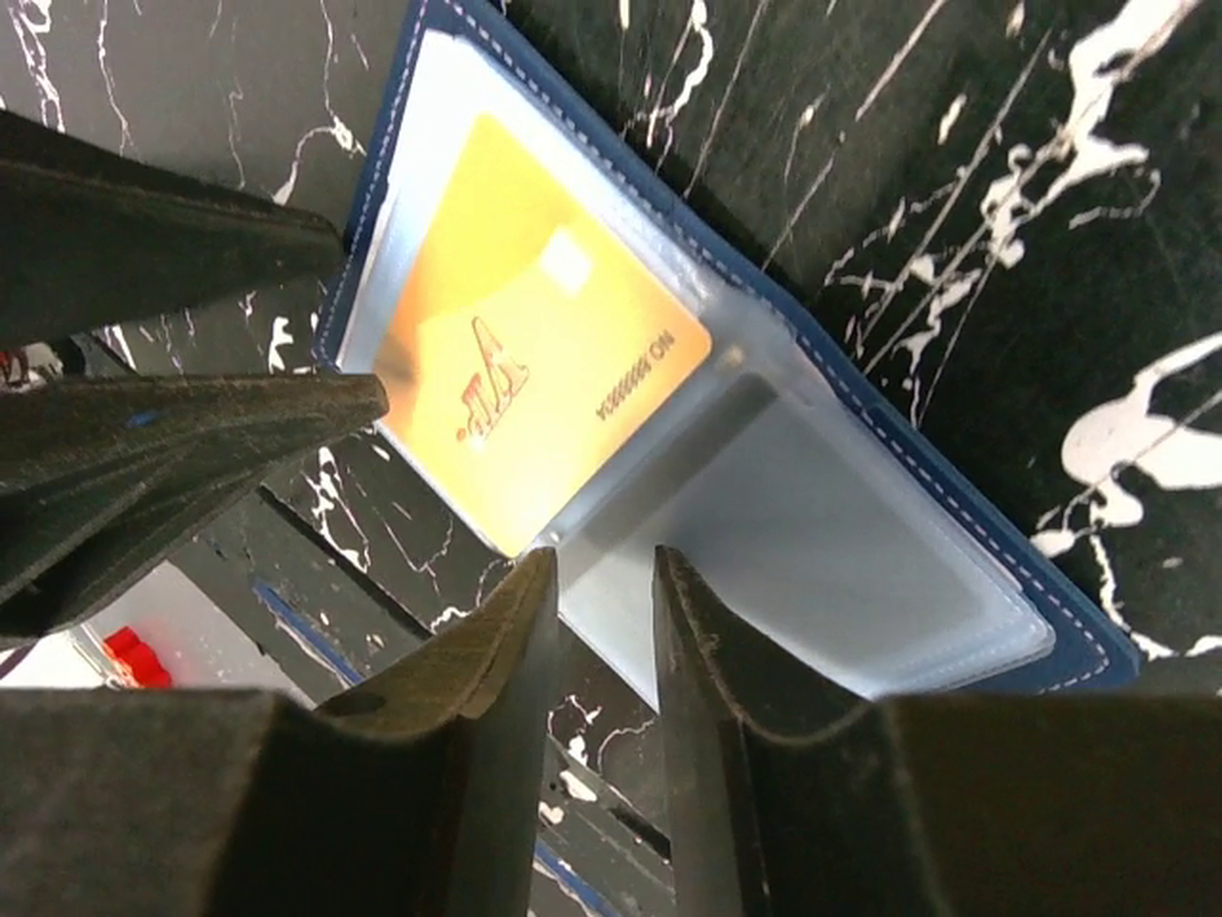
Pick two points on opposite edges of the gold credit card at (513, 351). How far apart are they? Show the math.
Actual size: about 5.5 cm
Edges: (416, 256), (614, 449)
Apparent size = sqrt((614 - 416)^2 + (449 - 256)^2) = 277 px
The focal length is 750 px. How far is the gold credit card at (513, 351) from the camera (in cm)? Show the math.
Depth = focal length * actual size / apparent size = 750 * 5.5 / 277 = 14.9 cm
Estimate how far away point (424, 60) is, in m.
0.128
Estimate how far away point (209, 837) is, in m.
0.030
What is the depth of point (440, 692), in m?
0.079
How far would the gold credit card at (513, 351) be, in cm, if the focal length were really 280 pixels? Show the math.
Depth = focal length * actual size / apparent size = 280 * 5.5 / 277 = 5.6 cm
